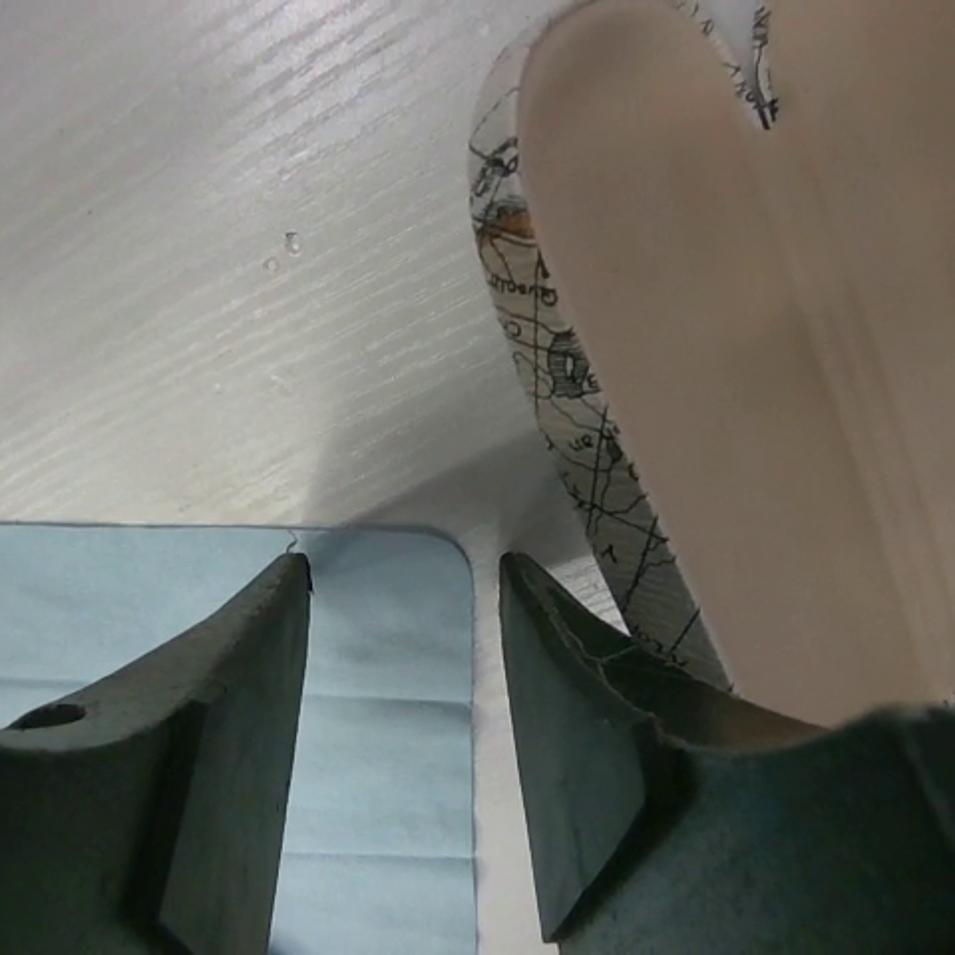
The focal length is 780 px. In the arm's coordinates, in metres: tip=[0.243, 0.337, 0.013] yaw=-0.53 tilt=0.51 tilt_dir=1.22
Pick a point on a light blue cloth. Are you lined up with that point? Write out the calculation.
Light blue cloth: at (0, 617)
Spot straight below the gripper: (406, 557)
Offset right in the picture: about -0.090 m
Offset up in the picture: about -0.022 m
Picture right, in the arm's axes = (cos(yaw), sin(yaw)) = (cos(-0.53), sin(-0.53)) = (0.863, -0.506)
Picture up, in the arm's axes = (-sin(yaw), cos(yaw)) = (0.506, 0.863)
Move = offset right * picture right + offset up * picture up = -0.090 * (0.863, -0.506) + (-0.022) * (0.506, 0.863) = (-0.089, 0.027) m
Goal = tip + move = (0.243, 0.337) + (-0.089, 0.027) = (0.154, 0.364) m
Length of the move = sqrt((-0.089)^2 + 0.027^2) = 0.093 m
Lined up (within 0.02 m)? 0.093 >= 0.02, so no
